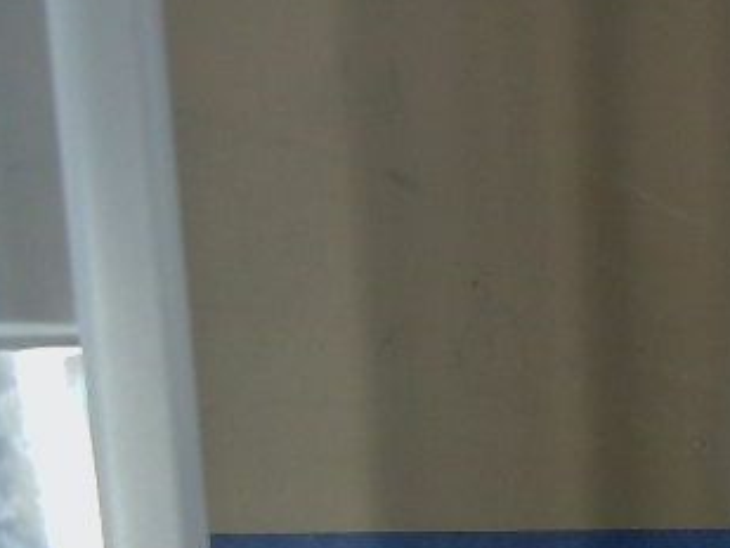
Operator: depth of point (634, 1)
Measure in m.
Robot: 0.316 m
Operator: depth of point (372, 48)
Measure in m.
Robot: 0.329 m
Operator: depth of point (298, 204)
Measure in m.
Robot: 0.338 m
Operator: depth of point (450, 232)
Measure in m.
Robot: 0.332 m
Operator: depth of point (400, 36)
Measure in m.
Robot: 0.327 m
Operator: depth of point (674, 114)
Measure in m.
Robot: 0.318 m
